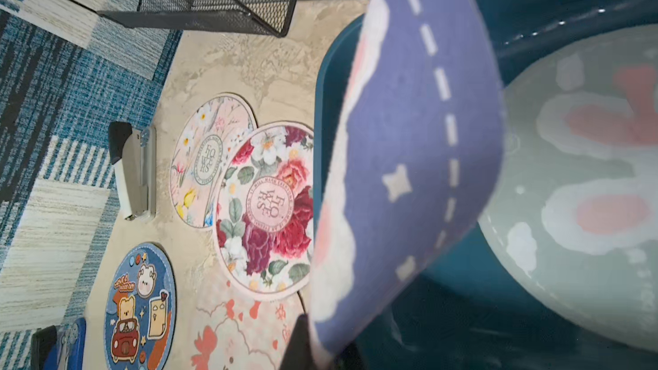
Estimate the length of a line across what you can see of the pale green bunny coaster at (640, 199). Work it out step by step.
Actual size: about 17.7 cm
Opposite edges: (617, 31), (617, 339)
Size in the image = 339 - 31 = 308 px
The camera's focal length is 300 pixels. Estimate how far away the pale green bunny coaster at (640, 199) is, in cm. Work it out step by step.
Distance = focal length * actual size / size in the image = 300 * 17.7 / 308 = 17.2 cm
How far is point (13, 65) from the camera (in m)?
0.44
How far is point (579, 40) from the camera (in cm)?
20.6
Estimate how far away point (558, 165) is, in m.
0.20
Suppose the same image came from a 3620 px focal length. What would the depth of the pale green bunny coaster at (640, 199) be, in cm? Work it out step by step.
Distance = focal length * actual size / size in the image = 3620 * 17.7 / 308 = 208.0 cm
